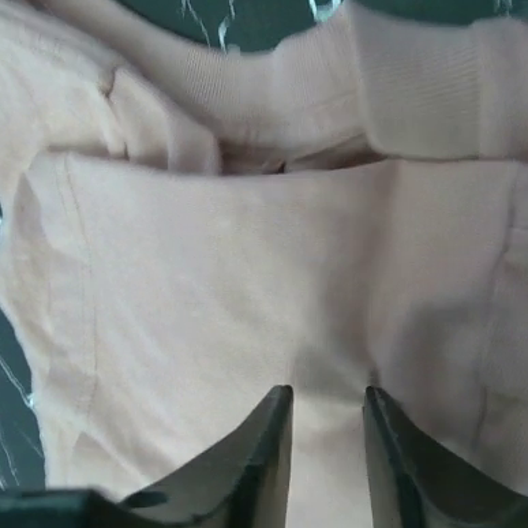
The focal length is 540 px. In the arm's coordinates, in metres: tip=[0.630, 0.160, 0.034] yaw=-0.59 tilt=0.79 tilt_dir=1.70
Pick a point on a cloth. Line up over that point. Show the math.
Cloth: pixel (501, 232)
Going straight down, the gripper lands at: (327, 396)
Error right in the image ≈ 0.046 m
Error up in the image ≈ 0.049 m
Image right, in the arm's axes = (cos(yaw), sin(yaw)) = (cos(-0.59), sin(-0.59)) = (0.831, -0.556)
Image up, in the arm's axes = (-sin(yaw), cos(yaw)) = (0.556, 0.831)
Move = error right × image right + error up × image up = 0.046 × (0.831, -0.556) + 0.049 × (0.556, 0.831) = (0.065, 0.015) m
Target = tip + move = (0.630, 0.160) + (0.065, 0.015) = (0.695, 0.175) m
Length of the move = √(0.065² + 0.015²) = 0.067 m
Lined up already (within 0.02 m)? 0.067 ≥ 0.02, so no
